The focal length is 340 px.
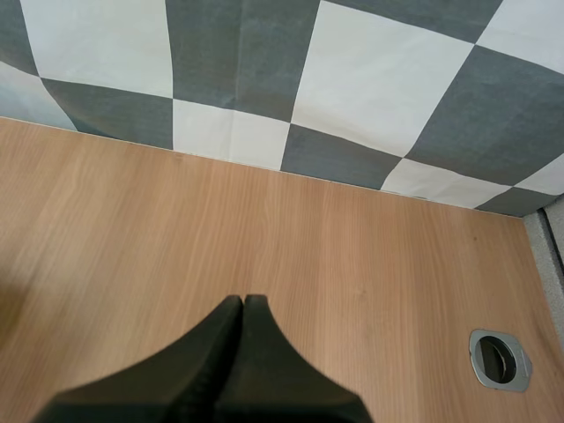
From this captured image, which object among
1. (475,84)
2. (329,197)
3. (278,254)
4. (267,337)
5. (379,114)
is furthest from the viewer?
(329,197)

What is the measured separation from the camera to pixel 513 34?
31.4 centimetres

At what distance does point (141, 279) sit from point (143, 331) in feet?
0.195

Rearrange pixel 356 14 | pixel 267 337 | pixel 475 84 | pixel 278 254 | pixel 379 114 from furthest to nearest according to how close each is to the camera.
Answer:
pixel 278 254 → pixel 379 114 → pixel 475 84 → pixel 356 14 → pixel 267 337

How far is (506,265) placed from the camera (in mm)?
495

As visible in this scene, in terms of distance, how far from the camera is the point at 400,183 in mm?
503

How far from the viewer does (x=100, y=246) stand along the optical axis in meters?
0.405

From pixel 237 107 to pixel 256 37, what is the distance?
97mm

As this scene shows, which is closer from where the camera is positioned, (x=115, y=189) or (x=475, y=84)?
(x=475, y=84)

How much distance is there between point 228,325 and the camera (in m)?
0.093

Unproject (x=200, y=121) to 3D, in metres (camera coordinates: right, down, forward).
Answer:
(-0.113, -0.127, 0.460)

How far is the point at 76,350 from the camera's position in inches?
13.73

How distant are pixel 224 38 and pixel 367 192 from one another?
11.29 inches

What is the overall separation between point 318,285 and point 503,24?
330mm

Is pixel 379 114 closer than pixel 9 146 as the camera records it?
Yes

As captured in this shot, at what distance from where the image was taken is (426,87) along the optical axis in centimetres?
37.0

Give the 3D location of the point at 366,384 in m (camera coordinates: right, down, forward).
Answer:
(0.093, 0.192, 0.383)

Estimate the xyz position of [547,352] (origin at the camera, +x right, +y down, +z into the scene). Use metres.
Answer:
(0.343, 0.178, 0.440)

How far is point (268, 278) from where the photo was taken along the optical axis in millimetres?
423

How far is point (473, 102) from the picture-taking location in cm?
37.0

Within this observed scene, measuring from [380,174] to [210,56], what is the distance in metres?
0.274

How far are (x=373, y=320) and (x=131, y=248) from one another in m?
0.308

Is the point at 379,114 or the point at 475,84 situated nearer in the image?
the point at 475,84
